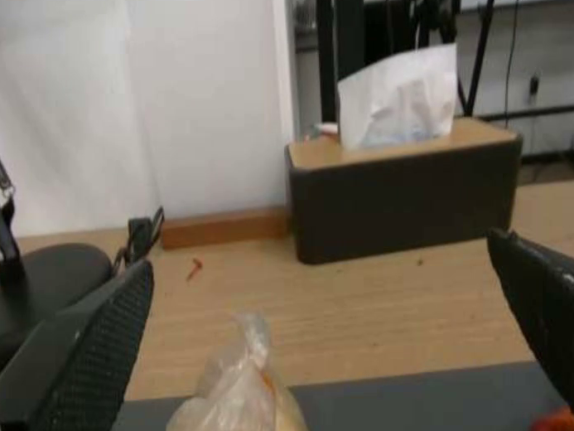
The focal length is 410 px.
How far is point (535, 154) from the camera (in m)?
2.531
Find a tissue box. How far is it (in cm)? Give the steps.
Location: (400, 186)
Endpoints: (289, 205), (519, 173)
Size in pixels = √((519 − 289)² + (205 − 173)²) = 232 px
Physical size ≈ 23.8 cm
Depth = focal length × physical size ÷ size in pixels = 410 × 23.8 ÷ 232 = 42.1 cm
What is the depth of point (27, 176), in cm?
54.8
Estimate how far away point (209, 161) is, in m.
0.487
